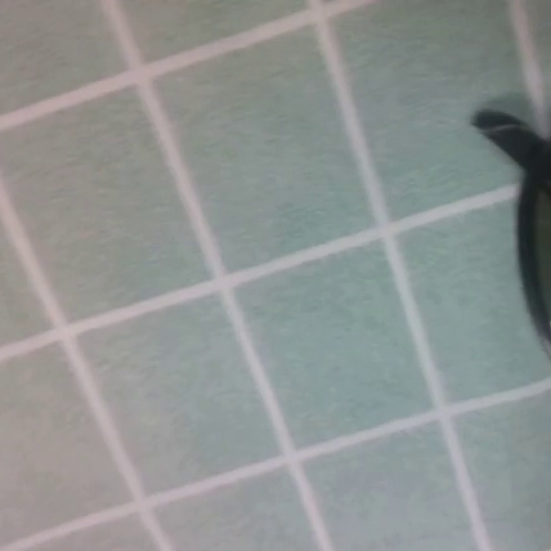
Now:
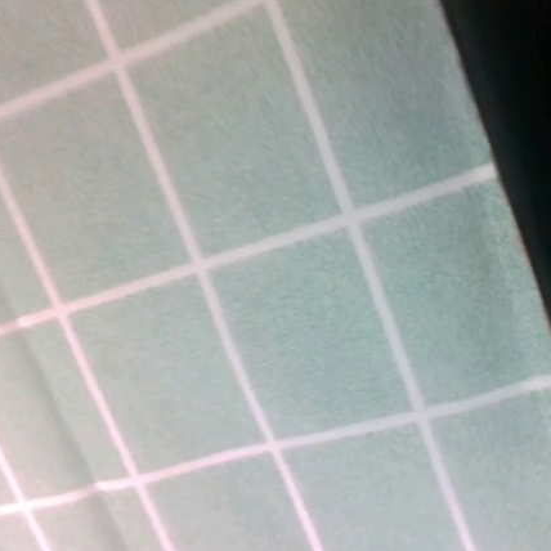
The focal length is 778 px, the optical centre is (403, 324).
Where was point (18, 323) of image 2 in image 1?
out of view
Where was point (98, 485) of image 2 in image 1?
out of view
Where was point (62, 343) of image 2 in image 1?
out of view
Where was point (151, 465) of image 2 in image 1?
out of view
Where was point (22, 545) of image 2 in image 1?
out of view
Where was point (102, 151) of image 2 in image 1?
out of view
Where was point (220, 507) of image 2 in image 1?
out of view
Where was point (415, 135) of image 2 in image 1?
out of view
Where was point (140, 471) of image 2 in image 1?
out of view
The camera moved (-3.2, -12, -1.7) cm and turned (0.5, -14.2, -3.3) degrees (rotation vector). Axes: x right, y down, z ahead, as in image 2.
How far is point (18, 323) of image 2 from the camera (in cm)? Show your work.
Same point in image 1: out of view, so can't triangulate
Depth by eye ≈ 20.3 cm
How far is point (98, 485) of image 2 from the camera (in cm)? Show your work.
Same point in image 1: out of view, so can't triangulate
Depth by eye ≈ 21.3 cm
